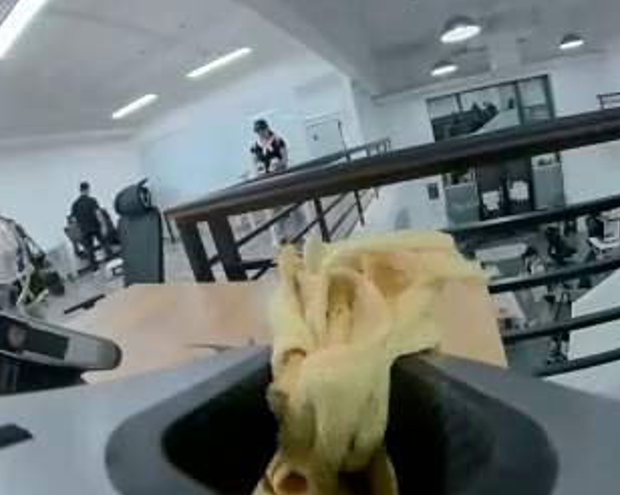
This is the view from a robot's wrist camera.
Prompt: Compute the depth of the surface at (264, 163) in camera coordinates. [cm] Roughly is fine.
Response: 333cm

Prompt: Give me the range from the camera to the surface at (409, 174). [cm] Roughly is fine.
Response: 70cm

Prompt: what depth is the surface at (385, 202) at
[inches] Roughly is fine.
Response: 164in

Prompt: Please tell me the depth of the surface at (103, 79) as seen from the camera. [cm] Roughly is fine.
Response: 462cm

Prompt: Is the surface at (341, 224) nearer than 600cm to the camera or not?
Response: yes

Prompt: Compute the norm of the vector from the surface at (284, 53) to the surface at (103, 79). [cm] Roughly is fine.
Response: 348cm

